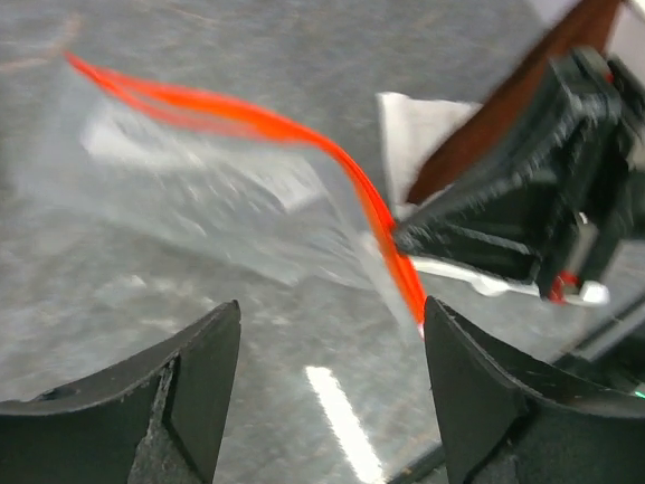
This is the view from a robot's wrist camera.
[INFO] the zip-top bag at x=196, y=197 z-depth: 50.2 centimeters.
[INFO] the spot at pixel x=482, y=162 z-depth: 21.8 centimeters.
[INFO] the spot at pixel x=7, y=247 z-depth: 43.0 centimeters.
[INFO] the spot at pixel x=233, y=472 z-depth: 42.1 centimeters.
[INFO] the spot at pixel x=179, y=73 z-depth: 54.9 centimeters.
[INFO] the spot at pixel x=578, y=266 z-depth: 19.8 centimeters.
